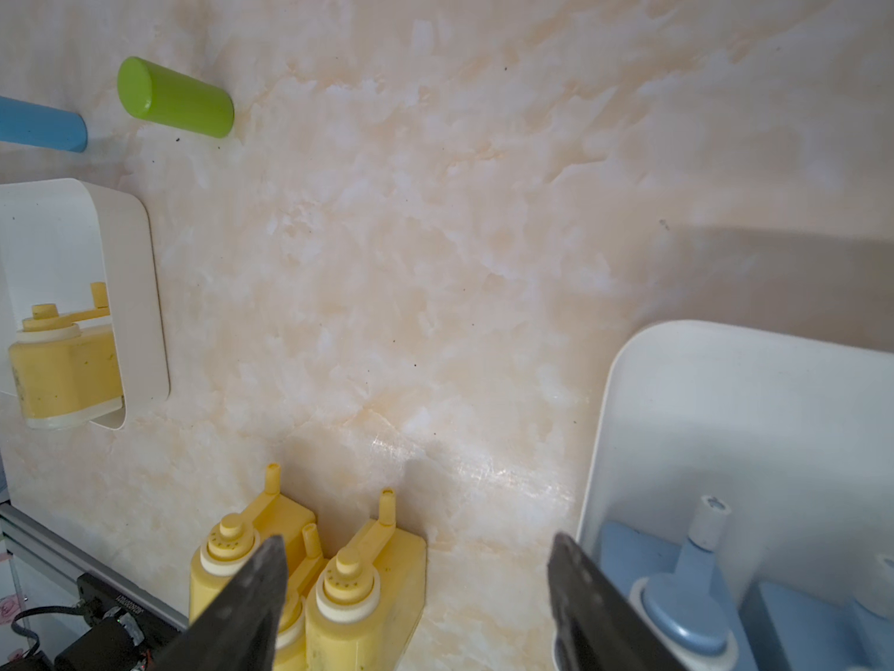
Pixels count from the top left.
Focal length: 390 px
Q1. After a 80mm push forward along its pointing axis, is the end effector still shy of the yellow sharpener at (63, 356)? True or false?
A1. True

Q2. Work out how the tool tip must move in its own frame to touch the small blue cylinder at (12, 121).
A2. For the jaws to reach the small blue cylinder at (12, 121), they need to travel 303mm to the left, 92mm up and 262mm forward.

Q3. To point the jaws dead-on at the green cylinder at (165, 96), how much should they move horizontally and vertically in the gripper frame?
A3. Lining up the fingers on the green cylinder at (165, 96) means moving them 147mm to the left and 103mm up.

Q4. sideways offset the yellow sharpener at (63, 356) vs gripper
A4. Seen from the wrist camera, the yellow sharpener at (63, 356) is offset from the fingertips by 257mm to the left.

Q5. Would the gripper still be short of the green cylinder at (165, 96) after advancing 90mm in the direction it points? True or false?
A5. True

